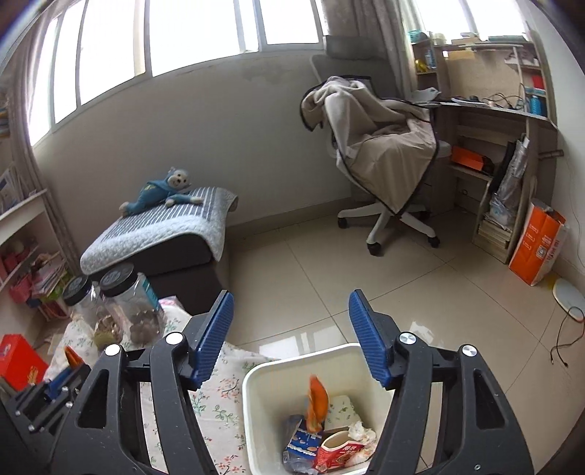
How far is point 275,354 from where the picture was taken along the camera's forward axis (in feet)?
2.073

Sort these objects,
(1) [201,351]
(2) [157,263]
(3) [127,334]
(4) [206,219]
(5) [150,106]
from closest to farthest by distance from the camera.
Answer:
(1) [201,351] → (3) [127,334] → (2) [157,263] → (4) [206,219] → (5) [150,106]

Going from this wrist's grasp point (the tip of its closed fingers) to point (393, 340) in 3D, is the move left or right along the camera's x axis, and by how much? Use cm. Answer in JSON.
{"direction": "right", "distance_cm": 3.8}

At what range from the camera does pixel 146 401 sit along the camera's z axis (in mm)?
258

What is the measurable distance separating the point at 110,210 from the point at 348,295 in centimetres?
135.5

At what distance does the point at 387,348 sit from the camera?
72 millimetres

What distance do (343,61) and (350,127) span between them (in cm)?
59.9

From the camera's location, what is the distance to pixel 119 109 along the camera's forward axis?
0.792 meters

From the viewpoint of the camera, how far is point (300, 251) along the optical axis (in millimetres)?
1113

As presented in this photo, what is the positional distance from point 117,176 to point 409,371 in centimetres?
141.3

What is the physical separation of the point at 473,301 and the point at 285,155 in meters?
1.171

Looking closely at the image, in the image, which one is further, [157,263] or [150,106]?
[150,106]

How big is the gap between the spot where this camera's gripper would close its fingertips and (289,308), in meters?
0.702

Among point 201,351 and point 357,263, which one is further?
point 357,263

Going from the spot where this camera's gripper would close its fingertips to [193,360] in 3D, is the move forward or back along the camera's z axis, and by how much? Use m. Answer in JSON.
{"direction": "back", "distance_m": 0.060}

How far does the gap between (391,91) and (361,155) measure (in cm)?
67.1

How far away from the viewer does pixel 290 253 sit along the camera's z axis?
1.119 m

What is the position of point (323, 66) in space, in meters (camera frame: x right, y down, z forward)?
(0.163, -0.912, 0.931)

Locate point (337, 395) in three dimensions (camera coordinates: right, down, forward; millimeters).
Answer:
(92, 322, 379)

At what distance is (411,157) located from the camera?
27.35 inches

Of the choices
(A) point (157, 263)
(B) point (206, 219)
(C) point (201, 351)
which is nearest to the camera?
(C) point (201, 351)

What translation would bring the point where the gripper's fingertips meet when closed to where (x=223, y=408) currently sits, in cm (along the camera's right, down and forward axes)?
(-10.7, 22.4, 13.4)

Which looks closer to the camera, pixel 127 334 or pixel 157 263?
pixel 127 334

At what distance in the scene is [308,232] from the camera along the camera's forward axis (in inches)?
50.10

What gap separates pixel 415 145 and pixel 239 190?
3.025 feet

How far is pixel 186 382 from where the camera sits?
61mm

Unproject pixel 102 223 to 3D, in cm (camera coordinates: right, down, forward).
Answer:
(-116.6, -9.3, 101.2)
